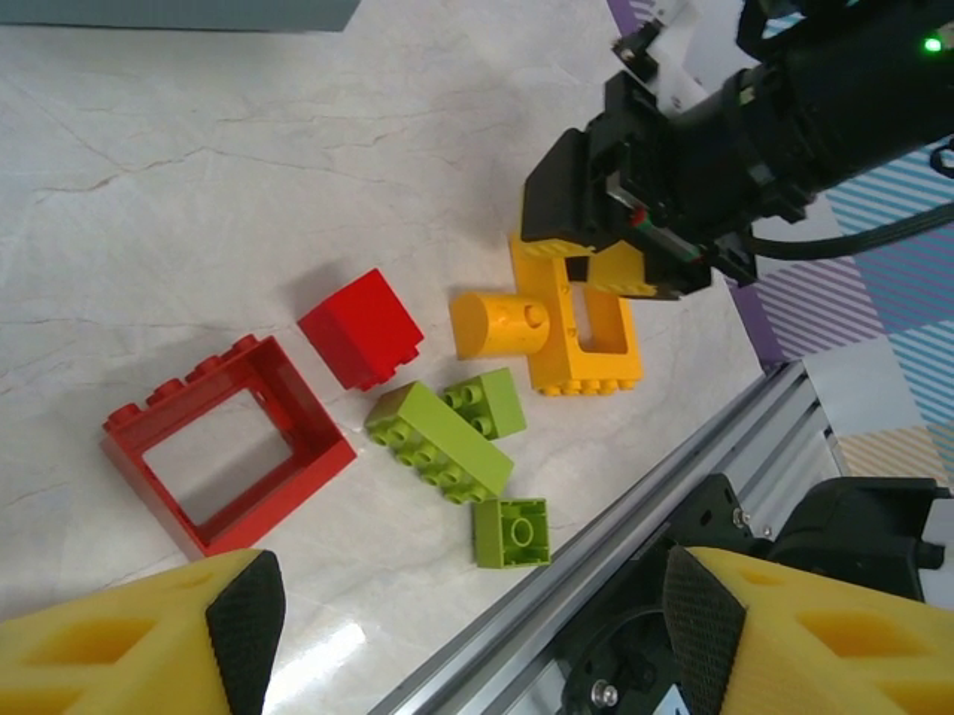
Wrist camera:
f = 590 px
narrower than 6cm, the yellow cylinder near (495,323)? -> yes
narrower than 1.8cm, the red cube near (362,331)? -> no
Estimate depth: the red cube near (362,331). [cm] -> 24.4cm
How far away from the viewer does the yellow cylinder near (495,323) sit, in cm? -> 29.4cm
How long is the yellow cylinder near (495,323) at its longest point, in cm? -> 5.2cm
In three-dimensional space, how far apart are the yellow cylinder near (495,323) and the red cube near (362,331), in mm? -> 76mm
